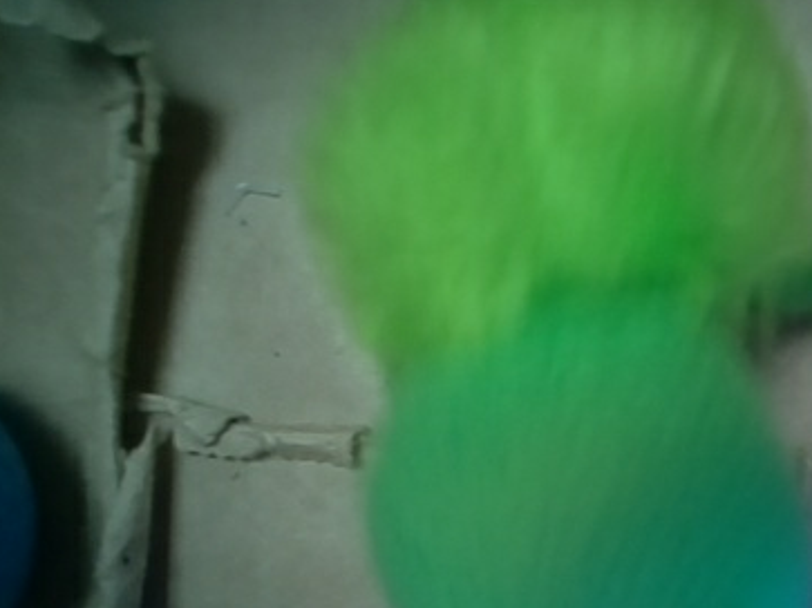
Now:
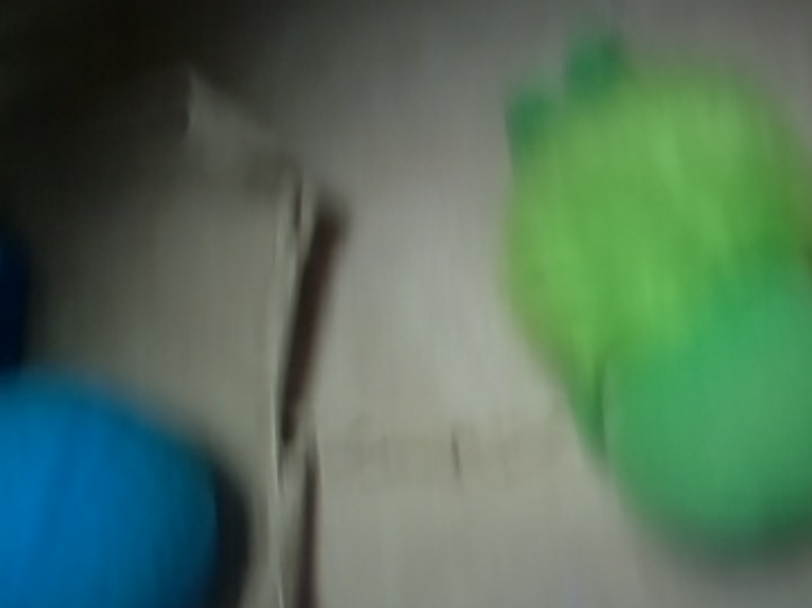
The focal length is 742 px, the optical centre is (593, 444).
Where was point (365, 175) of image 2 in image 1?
[244, 64]
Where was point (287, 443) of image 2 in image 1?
[129, 440]
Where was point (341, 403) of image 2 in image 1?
[202, 388]
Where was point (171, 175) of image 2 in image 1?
out of view
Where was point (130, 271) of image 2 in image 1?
out of view
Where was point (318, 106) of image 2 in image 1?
out of view
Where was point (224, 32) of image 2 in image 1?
out of view
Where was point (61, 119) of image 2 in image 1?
out of view
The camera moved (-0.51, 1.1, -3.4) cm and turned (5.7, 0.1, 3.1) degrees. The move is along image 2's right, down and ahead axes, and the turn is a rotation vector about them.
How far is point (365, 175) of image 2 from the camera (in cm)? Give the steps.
In image 1: (244, 64)
Lens distortion: too large to triangulate
Depth ≈ 12.0 cm
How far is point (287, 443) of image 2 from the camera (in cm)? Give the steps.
In image 1: (129, 440)
Lens distortion: too large to triangulate
Depth ≈ 11.8 cm
